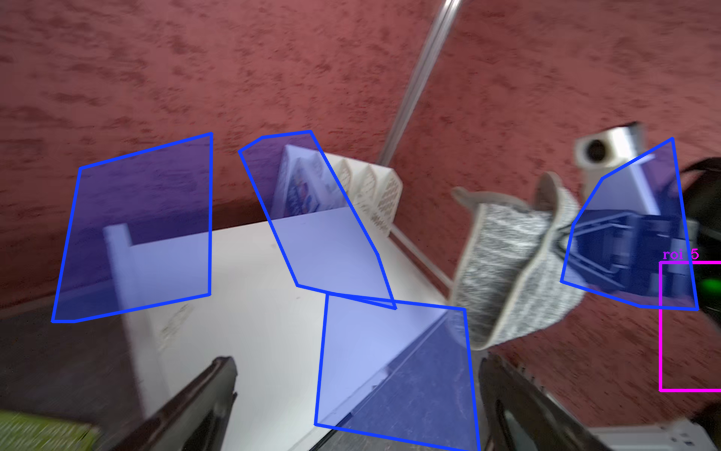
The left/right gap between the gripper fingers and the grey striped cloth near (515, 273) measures 12.7 cm right.
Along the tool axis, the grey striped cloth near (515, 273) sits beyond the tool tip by 10.3 cm.
